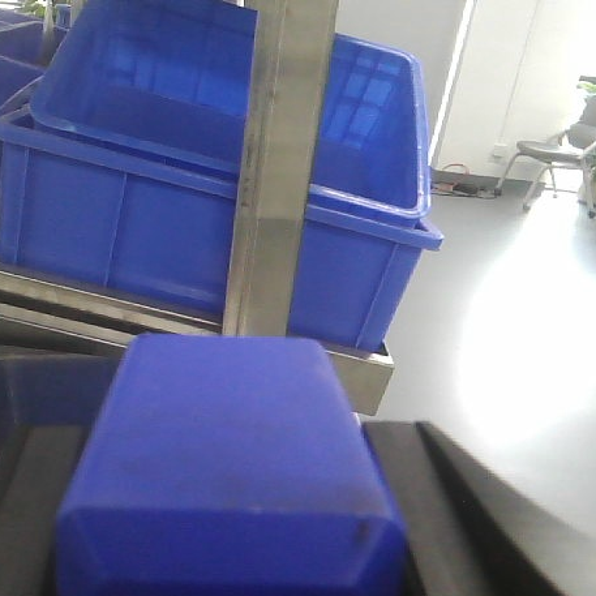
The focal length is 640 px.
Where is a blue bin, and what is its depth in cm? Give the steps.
Pixel: (227, 502)
Edge pixels: (72, 480), (382, 480)
Size in pixels = 382 - 72 = 310 px
Actual size: about 3.8 cm
Depth = focal length * actual size / size in pixels = 640 * 3.8 / 310 = 7.8 cm
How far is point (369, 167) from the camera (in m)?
0.881
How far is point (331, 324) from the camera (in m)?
0.672
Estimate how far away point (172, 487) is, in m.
0.077
